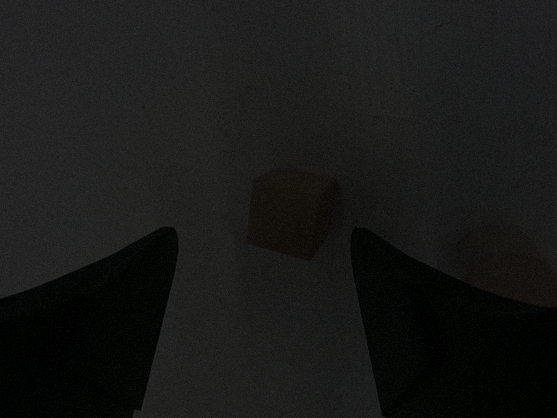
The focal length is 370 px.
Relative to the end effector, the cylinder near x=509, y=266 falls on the right.
